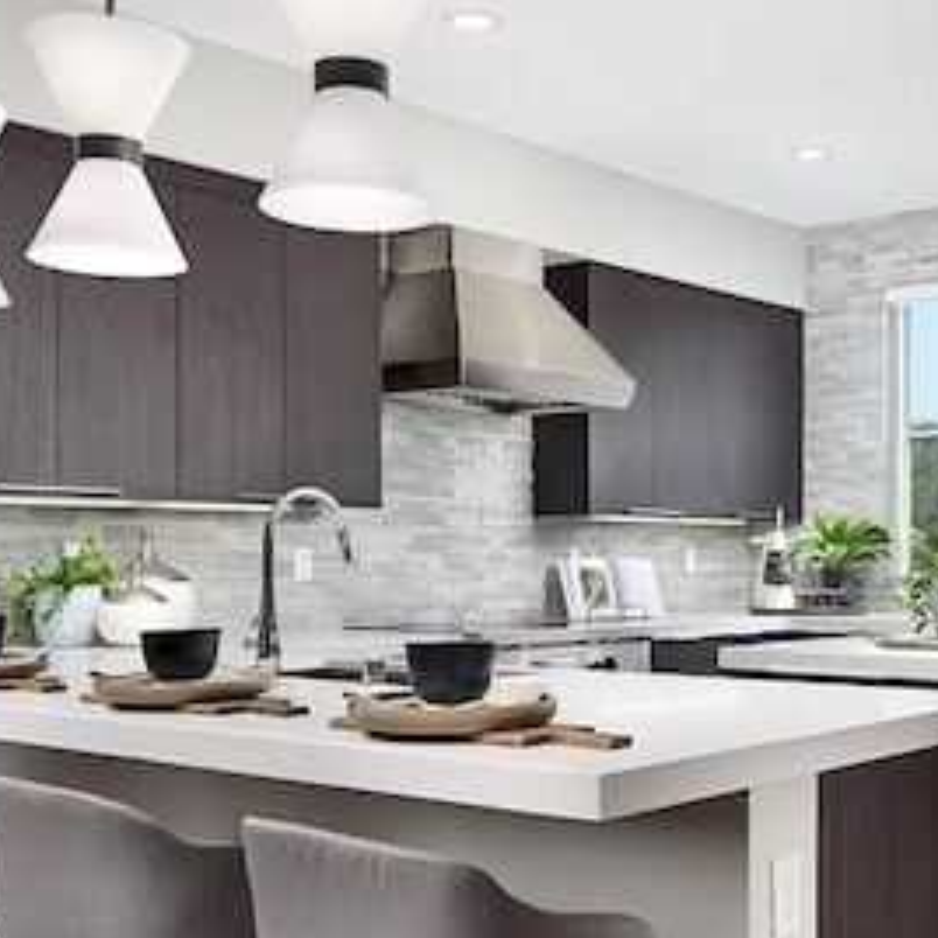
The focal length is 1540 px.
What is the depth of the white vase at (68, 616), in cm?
386.5
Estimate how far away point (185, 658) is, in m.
2.562
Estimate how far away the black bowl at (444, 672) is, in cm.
212.9
